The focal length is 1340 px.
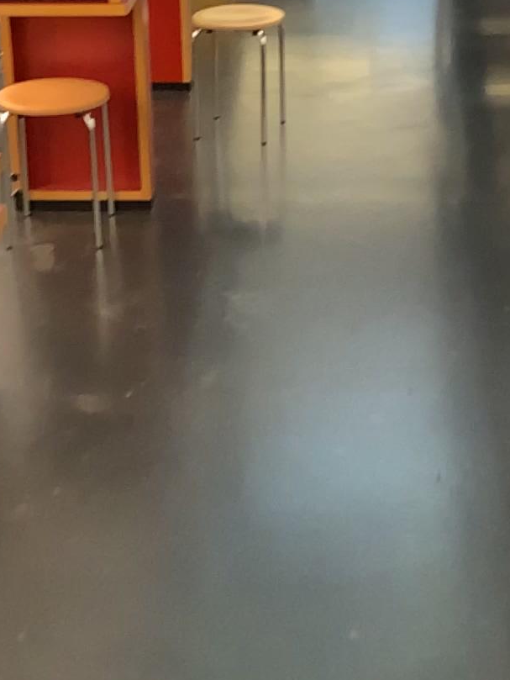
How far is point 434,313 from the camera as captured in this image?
143 inches

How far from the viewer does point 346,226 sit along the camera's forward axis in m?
4.19

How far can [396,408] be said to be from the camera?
3191 mm

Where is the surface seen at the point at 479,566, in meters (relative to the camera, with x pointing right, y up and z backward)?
(0.43, -0.43, -2.66)

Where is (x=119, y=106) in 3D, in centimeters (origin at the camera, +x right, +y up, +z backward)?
(-44, 75, -426)

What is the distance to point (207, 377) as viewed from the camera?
3.36 m

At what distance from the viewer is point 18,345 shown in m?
3.51

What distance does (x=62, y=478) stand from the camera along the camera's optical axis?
117 inches

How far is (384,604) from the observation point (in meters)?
2.56

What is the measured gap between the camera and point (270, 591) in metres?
2.60

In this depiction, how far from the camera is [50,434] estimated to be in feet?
10.3
